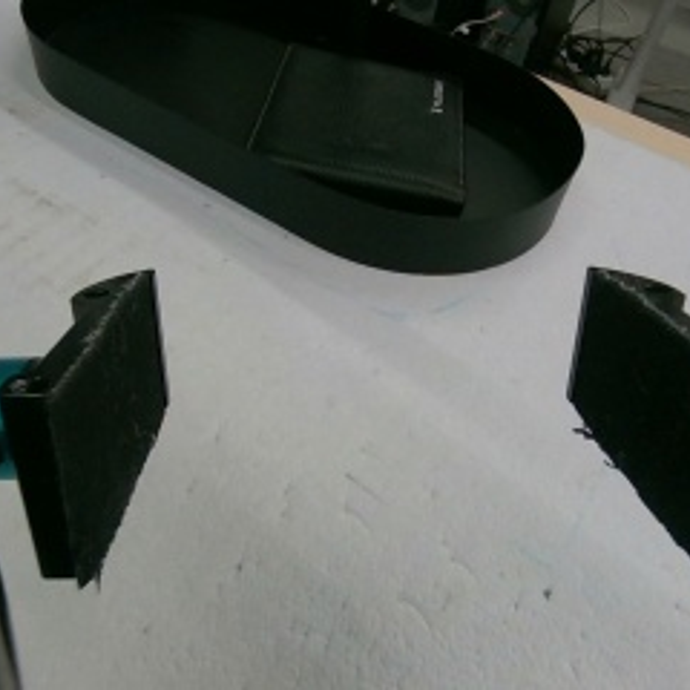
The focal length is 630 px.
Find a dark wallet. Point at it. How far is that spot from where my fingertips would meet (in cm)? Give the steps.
Where the fingertips would meet: at (367, 381), depth ≈ 11.2 cm
Dark wallet: at (357, 125), depth ≈ 29.2 cm
Forward = object depth - fingertip depth = 29.2 - 11.2 = 18.0 cm
Right of the fingertips ≈ 1.0 cm
Down from the fingertips ≈ -10.9 cm
Straight-line distance = sqrt(forward^2 + right^2 + down^2) = sqrt(18.0^2 + 1.0^2 + (-10.9)^2) = 21.1 cm
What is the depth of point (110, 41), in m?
0.354
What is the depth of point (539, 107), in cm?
31.1
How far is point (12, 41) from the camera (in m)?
0.344
